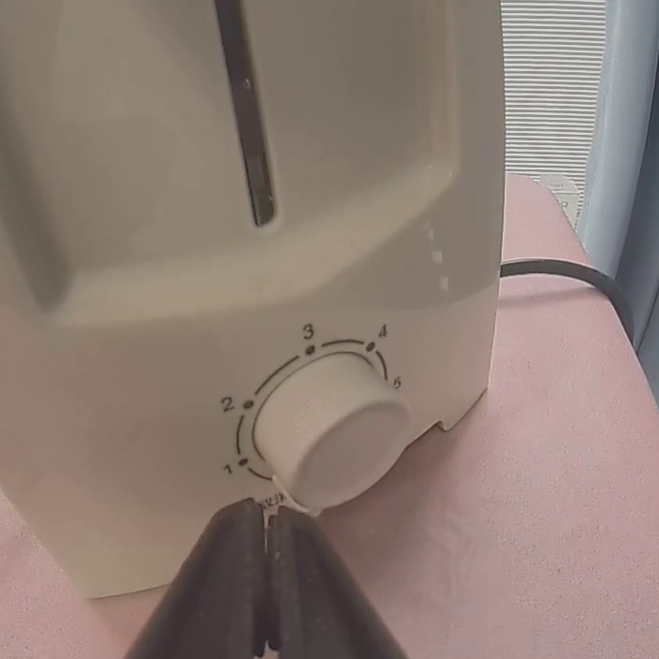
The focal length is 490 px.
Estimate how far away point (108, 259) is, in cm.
7.2
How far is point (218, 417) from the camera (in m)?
0.085
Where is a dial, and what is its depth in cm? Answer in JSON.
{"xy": [329, 431], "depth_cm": 8.1}
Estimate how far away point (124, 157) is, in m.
0.067
